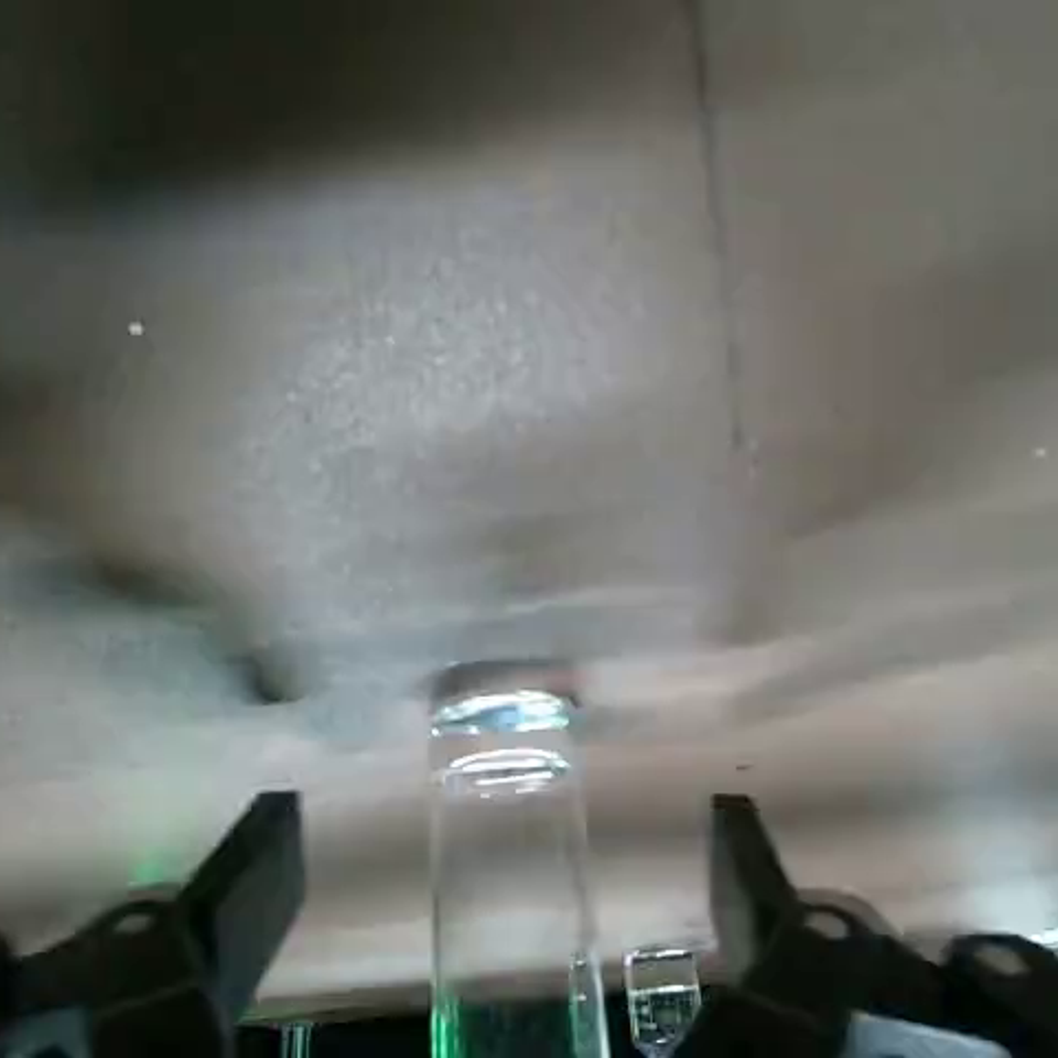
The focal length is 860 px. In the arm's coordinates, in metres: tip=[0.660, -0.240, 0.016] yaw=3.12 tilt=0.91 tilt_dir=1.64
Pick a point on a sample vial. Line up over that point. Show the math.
Sample vial: pixel (501, 761)
Going straight down, the gripper lands at: (502, 730)
Offset right in the image ≈ 0.000 m
Offset up in the image ≈ 0.015 m (as if seen from straight overhead; perspective puts the point's pixel below the landing spot)
Image right, in the arm's axes = (cos(yaw), sin(yaw)) = (cos(3.12), sin(3.12)) = (-1.000, 0.022)
Image up, in the arm's axes = (-sin(yaw), cos(yaw)) = (-0.022, -1.000)
Move = offset right × image right + offset up × image up = 0.000 × (-1.000, 0.022) + 0.015 × (-0.022, -1.000) = (0.000, -0.015) m
New position = tip + move = (0.660, -0.240) + (0.000, -0.015) = (0.660, -0.255) m
Length of the move = √(0.000² + (-0.015)²) = 0.015 m
Lined up before moving (within 0.02 m)? 0.015 < 0.02, so yes
